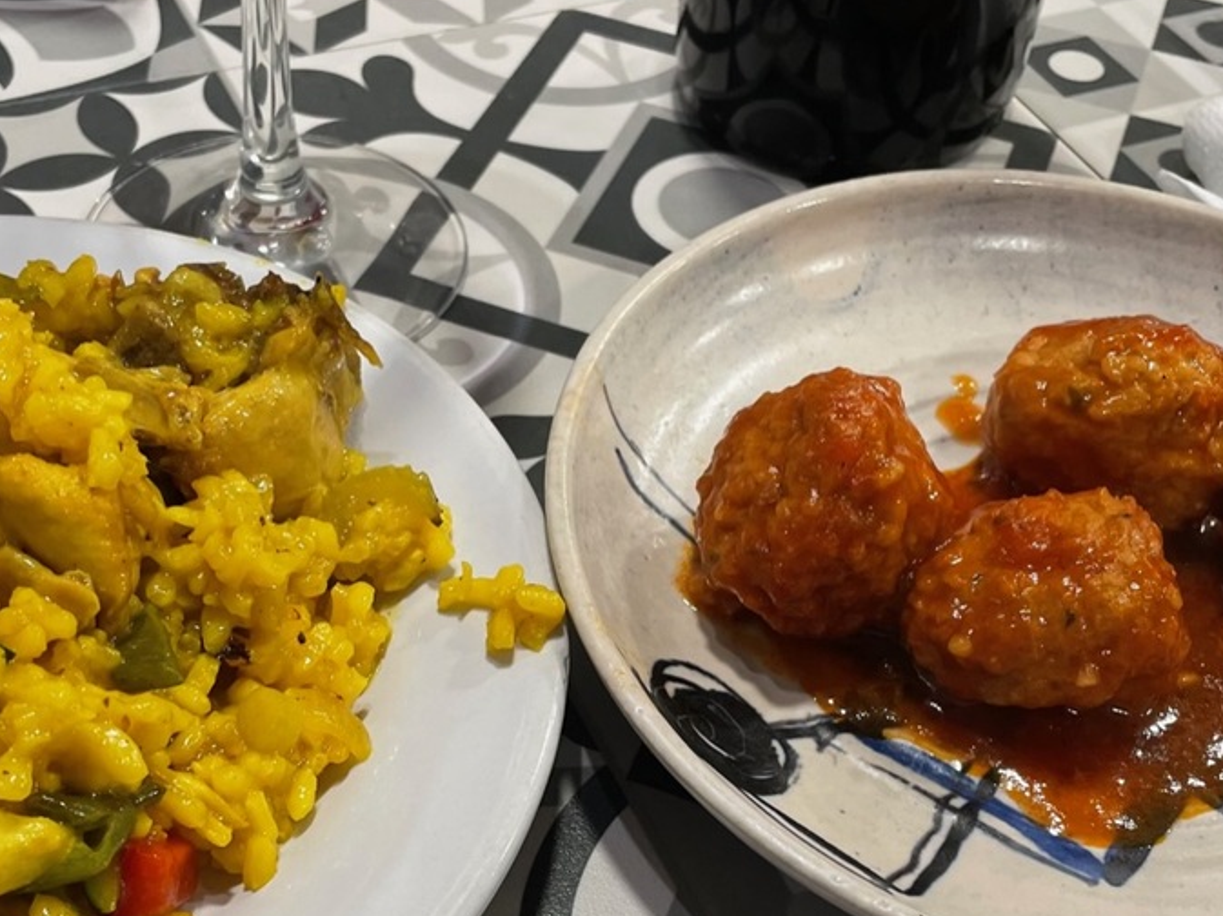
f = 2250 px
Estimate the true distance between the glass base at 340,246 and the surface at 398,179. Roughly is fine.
1 in.

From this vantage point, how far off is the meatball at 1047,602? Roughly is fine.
13 in.

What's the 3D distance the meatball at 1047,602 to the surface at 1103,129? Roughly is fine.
7 in.

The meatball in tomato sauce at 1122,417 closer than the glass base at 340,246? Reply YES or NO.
YES.

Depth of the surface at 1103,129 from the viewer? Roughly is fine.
19 in.

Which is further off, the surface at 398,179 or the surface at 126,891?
The surface at 398,179.

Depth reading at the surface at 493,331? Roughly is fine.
16 in.

